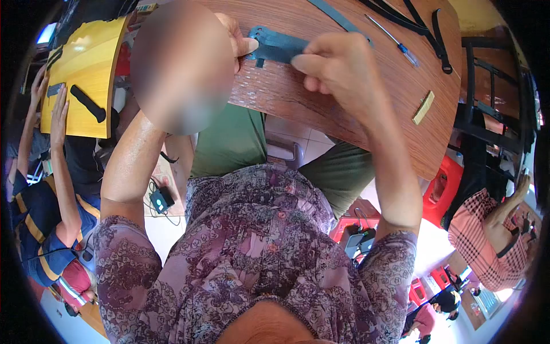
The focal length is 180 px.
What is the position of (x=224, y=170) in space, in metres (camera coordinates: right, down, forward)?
(-0.107, 0.001, 0.342)

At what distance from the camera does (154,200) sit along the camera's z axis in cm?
52.4

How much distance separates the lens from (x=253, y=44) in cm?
17.8

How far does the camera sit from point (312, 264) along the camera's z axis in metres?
0.200

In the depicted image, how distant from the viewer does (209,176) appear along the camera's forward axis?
345 mm

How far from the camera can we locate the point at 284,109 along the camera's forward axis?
225mm

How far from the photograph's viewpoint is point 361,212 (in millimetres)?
544

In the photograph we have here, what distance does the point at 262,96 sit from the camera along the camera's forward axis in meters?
0.216

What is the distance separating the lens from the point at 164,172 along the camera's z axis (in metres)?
0.542

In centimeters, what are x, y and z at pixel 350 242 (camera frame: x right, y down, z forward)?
(24.0, 24.1, 51.8)

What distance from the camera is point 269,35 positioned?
18.2 centimetres

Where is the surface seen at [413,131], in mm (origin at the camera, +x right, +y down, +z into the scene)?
(248, -71, 249)

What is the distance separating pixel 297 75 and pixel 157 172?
59.3 cm
